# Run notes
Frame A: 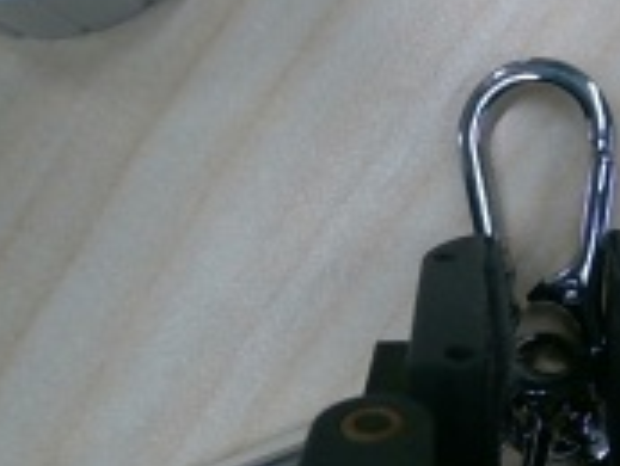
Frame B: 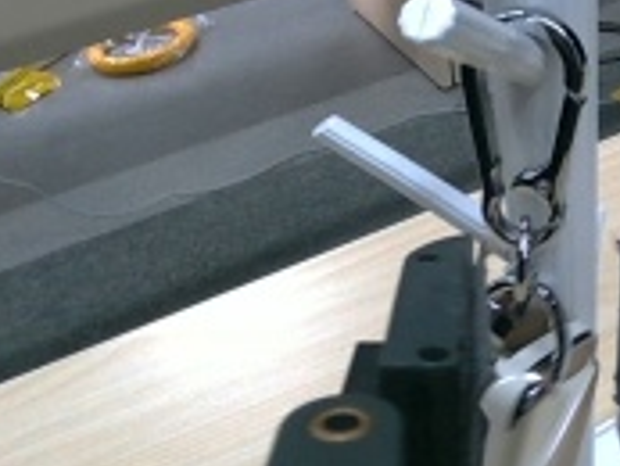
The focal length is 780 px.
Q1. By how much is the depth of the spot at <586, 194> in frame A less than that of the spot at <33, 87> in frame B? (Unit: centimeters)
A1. 203 centimeters.

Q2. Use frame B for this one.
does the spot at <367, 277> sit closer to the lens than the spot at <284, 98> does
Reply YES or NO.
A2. YES.

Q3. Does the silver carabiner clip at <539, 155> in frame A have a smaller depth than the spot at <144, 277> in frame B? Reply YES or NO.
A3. YES.

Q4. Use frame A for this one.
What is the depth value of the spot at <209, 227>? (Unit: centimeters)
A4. 12 centimeters.

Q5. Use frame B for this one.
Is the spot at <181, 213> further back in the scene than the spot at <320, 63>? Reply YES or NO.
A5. NO.

